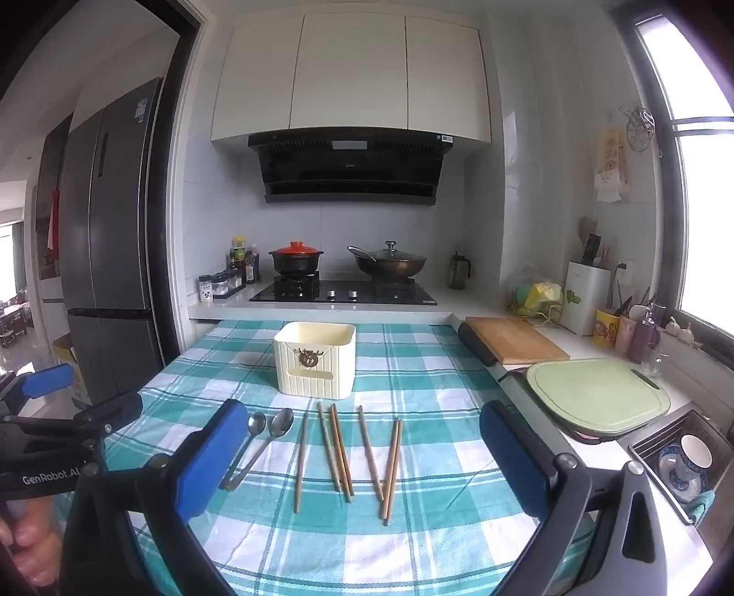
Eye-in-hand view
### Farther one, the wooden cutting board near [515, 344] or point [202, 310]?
Point [202, 310].

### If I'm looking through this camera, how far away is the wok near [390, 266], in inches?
44.5 inches.

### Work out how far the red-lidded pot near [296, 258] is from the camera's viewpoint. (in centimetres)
117.5 centimetres.

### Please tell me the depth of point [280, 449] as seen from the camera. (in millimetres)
423 millimetres.

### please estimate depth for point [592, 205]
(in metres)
0.773 metres.

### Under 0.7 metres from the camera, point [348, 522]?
Yes.

